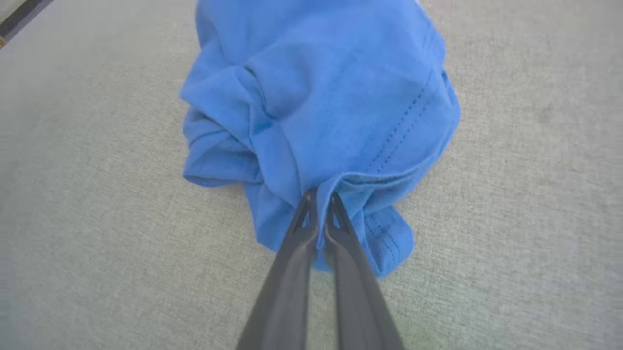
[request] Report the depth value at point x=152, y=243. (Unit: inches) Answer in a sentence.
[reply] Point x=152, y=243 sits 6.2 inches from the camera.
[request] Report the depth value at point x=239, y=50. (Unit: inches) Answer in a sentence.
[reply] Point x=239, y=50 sits 4.6 inches from the camera.
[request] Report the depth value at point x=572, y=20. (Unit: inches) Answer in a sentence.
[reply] Point x=572, y=20 sits 7.1 inches from the camera.
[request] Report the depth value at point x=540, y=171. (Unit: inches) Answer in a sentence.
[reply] Point x=540, y=171 sits 5.3 inches from the camera.
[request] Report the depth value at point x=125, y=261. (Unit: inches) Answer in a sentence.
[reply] Point x=125, y=261 sits 6.2 inches from the camera.
